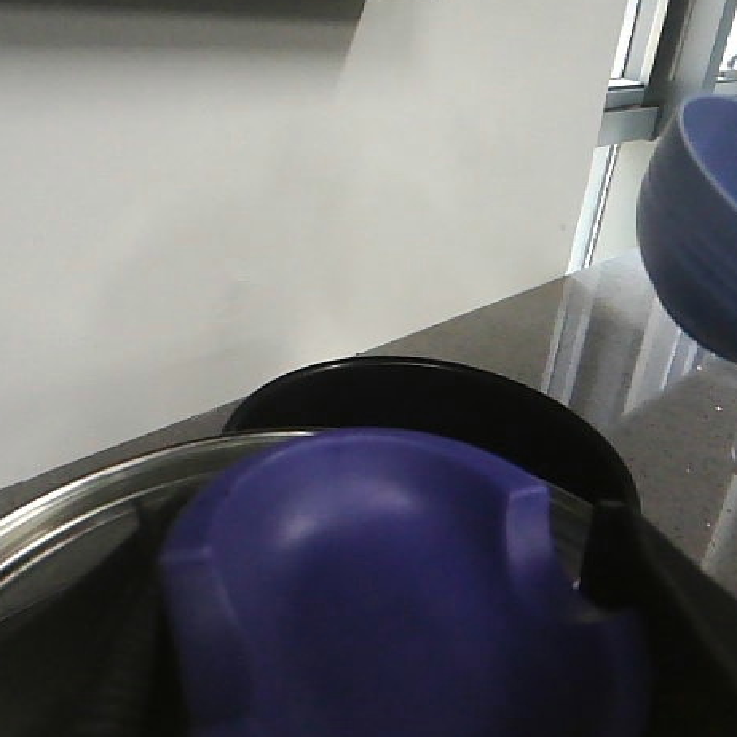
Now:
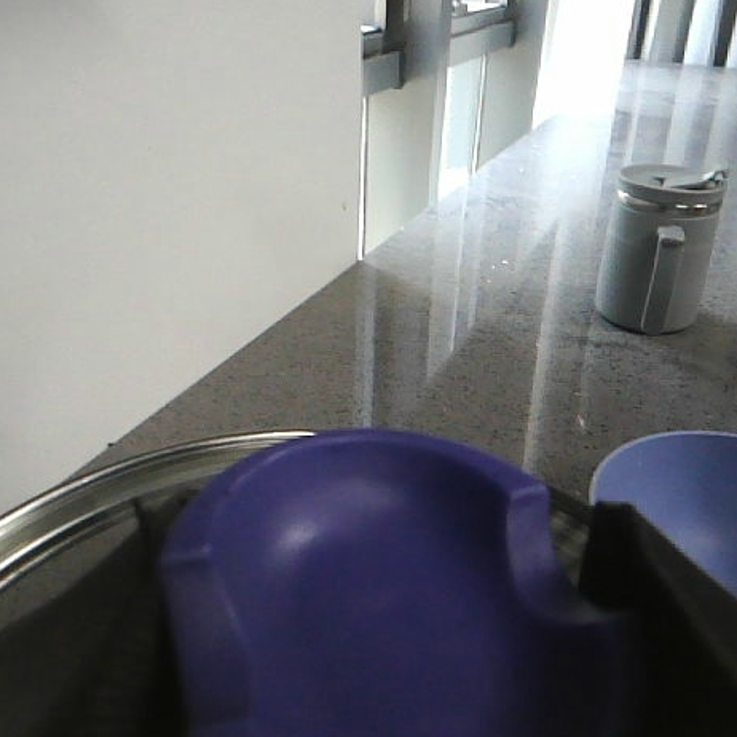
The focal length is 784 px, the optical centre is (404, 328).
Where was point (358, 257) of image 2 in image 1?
[566, 272]
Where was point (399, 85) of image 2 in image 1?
[652, 137]
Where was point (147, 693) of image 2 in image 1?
on the gripper
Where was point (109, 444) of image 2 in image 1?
[355, 354]
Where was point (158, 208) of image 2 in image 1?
[423, 199]
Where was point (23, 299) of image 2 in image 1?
[330, 240]
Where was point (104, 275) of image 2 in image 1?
[379, 237]
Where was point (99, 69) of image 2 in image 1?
[408, 101]
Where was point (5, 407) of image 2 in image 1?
[305, 306]
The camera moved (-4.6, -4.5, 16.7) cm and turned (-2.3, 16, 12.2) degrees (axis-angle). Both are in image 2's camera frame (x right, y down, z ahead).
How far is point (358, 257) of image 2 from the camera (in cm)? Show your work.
In image 1: (566, 272)
Lens distortion: small
Corrected for the turn = (566, 272) rotated by (2.3, -16, -12.2) degrees = (328, 232)
Disparity in x = 328 − 358 = -30 px
Pixels from centre = 328 − 404 = -76 px
Depth = (focal length × move right − pixels from centre × move ahead) / disparity = (784 × (-4.6) − (-76) × 16.7) / (-30) = (-3606.4 − (-1269.2)) / (-30) = -2337.2 / (-30) = 77.9 cm
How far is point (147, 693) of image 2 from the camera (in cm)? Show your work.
In image 1: it moves with the camera, so can't triangulate
Depth ≈ 8.4 cm
